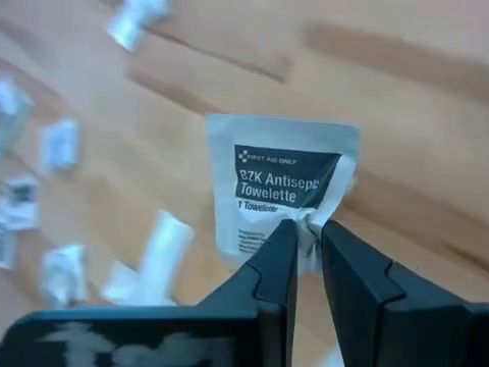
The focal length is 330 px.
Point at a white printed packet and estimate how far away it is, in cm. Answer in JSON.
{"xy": [284, 159], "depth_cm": 11.0}
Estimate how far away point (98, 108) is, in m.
0.31
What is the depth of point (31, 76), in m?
0.36
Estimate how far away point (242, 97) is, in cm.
23.2
